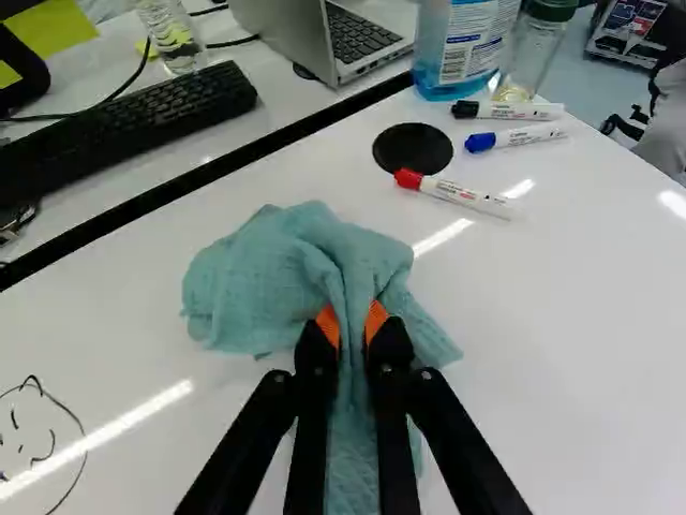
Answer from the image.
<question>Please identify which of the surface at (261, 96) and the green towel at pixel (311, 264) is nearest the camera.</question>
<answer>The green towel at pixel (311, 264) sits closer.</answer>
